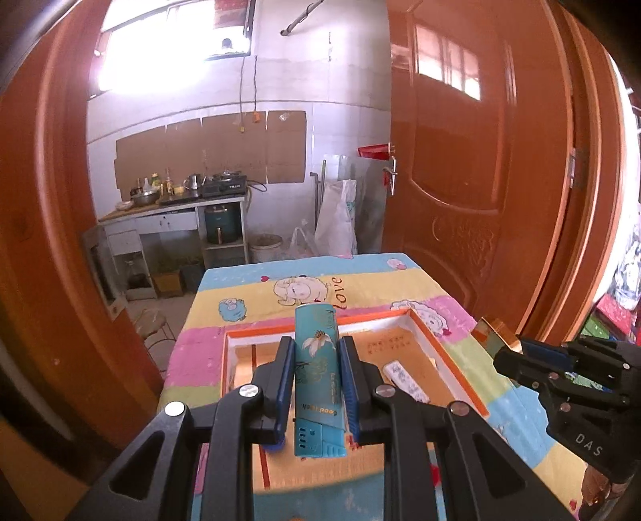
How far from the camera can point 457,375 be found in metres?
0.28

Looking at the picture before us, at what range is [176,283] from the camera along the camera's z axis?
1706 mm

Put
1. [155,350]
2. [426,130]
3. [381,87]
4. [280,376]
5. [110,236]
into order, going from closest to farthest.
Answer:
1. [280,376]
2. [426,130]
3. [155,350]
4. [110,236]
5. [381,87]

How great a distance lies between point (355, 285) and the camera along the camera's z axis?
0.52 meters

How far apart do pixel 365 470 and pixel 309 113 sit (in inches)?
89.45

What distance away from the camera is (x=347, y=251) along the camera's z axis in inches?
63.37

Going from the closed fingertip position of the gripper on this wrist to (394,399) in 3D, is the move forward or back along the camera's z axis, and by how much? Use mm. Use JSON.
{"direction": "back", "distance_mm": 57}

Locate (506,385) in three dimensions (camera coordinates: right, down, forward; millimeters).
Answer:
(288, 161, 269)

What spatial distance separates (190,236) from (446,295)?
1.85 meters

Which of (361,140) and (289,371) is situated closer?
(289,371)

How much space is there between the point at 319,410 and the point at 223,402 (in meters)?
0.04

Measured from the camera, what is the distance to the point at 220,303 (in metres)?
0.45

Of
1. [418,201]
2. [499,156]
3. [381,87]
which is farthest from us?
[381,87]

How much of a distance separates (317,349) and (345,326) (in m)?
0.27

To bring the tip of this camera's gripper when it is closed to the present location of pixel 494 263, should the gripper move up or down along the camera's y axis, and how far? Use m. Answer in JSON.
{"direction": "up", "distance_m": 0.085}

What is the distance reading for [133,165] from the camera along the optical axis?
156.9 cm

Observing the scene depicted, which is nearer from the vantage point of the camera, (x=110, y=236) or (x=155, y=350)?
(x=155, y=350)

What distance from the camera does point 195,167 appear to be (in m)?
1.76

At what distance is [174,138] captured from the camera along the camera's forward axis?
1586 mm

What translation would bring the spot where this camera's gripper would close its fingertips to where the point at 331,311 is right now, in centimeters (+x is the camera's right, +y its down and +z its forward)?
(0.7, -1.8, 0.2)

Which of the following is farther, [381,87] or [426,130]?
[381,87]

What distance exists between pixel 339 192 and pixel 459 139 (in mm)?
991

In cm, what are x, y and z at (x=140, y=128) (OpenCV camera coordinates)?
(-157.2, -134.2, 142.7)

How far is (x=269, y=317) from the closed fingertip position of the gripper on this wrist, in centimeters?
30.4

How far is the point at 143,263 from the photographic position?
1.62 meters

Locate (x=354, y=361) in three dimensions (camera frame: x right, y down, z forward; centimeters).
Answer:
(1.5, 3.4, 9.8)

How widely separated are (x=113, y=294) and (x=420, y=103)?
106.6 centimetres
